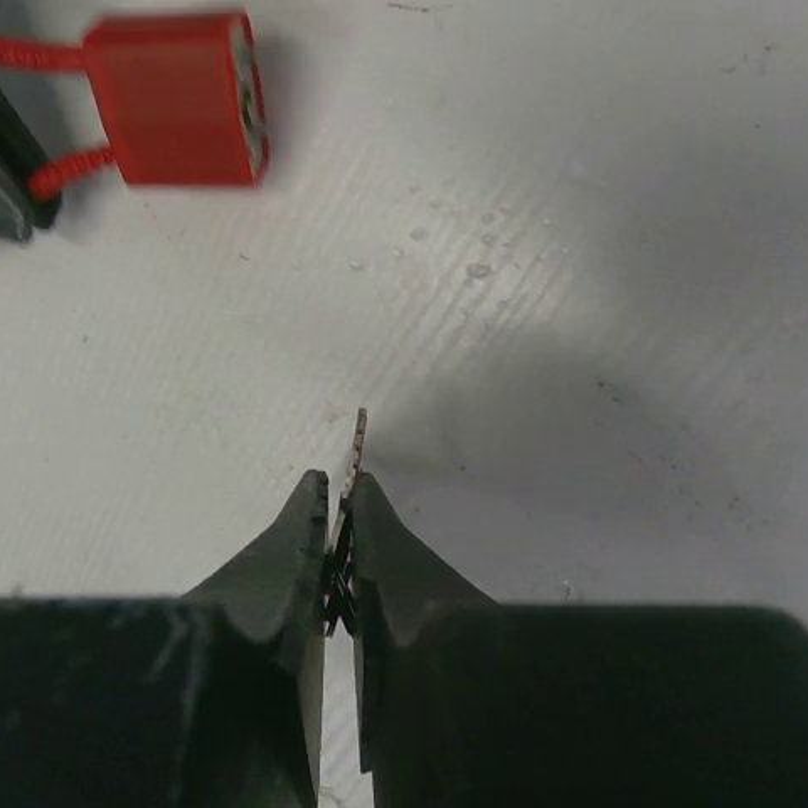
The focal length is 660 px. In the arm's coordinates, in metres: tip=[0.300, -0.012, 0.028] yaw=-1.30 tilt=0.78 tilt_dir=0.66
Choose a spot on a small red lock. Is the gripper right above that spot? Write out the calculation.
Small red lock: pixel (174, 76)
Going straight down, the gripper lands at: (358, 473)
Gap right in the image ≈ -0.027 m
Gap up in the image ≈ 0.085 m
Image right, in the arm's axes = (cos(yaw), sin(yaw)) = (cos(-1.30), sin(-1.30)) = (0.267, -0.964)
Image up, in the arm's axes = (-sin(yaw), cos(yaw)) = (0.964, 0.267)
Move = gap right × image right + gap up × image up = -0.027 × (0.267, -0.964) + 0.085 × (0.964, 0.267) = (0.075, 0.049) m
Goal = tip + move = (0.300, -0.012) + (0.075, 0.049) = (0.375, 0.037) m
Length of the move = √(0.075² + 0.049²) = 0.090 m
Lined up (within 0.02 m)? 0.090 ≥ 0.02, so no
